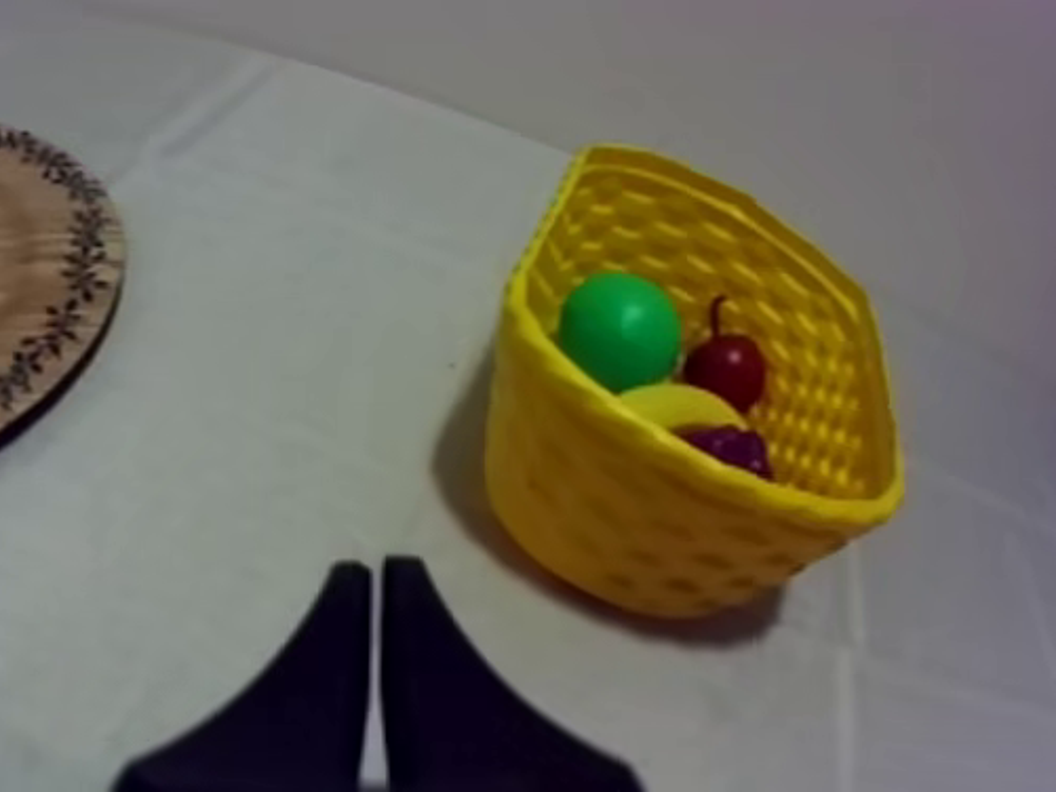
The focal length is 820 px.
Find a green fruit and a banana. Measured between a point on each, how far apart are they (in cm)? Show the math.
Green fruit: at (618, 323), depth ≈ 38.7 cm
Banana: at (677, 405), depth ≈ 37.7 cm
Offset in the image plane ≈ 4.8 cm
Depth offset = 38.7 − 37.7 = 1.0 cm
Distance = √(offset in the image plane² + depth offset²) = √(4.8² + 1.0²) = 4.9 cm
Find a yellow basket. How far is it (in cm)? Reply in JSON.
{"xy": [669, 531], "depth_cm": 28.0}
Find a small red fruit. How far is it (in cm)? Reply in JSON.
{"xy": [721, 369], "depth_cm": 40.9}
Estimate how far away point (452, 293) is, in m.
0.452
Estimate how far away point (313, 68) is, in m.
0.612
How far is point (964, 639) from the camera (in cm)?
37.0
